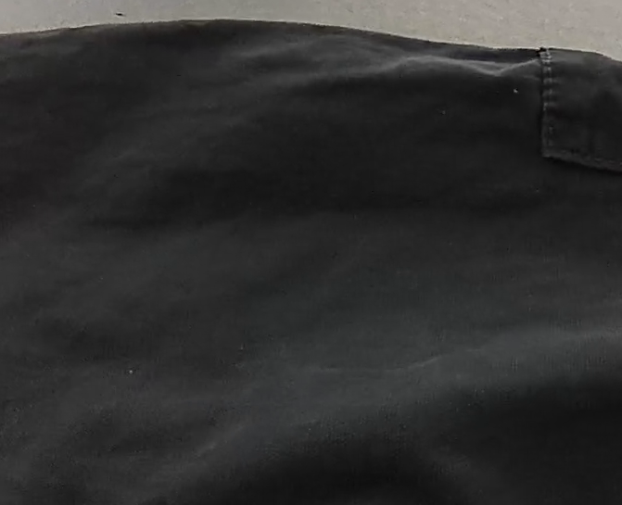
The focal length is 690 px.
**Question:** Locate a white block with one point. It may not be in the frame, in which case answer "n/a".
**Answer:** n/a

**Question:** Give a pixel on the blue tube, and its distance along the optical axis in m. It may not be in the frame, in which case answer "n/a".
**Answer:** n/a

**Question:** Any black garment in view?
**Answer:** yes

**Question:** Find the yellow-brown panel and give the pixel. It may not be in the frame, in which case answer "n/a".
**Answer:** n/a

**Question:** Estimate the camera's range to the spot at pixel (191,203). No need to be exact. Reply in plain English.
**Answer:** 0.20 m.

